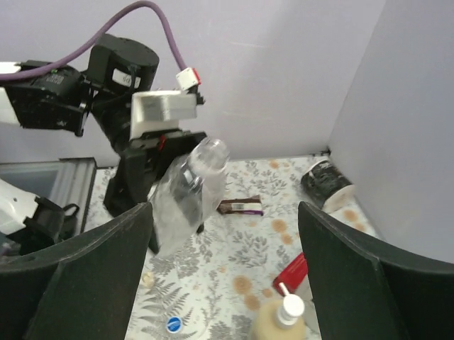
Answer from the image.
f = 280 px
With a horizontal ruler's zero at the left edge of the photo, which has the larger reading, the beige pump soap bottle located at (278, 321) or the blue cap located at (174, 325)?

the beige pump soap bottle

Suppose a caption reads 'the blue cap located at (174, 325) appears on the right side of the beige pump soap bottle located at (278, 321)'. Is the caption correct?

no

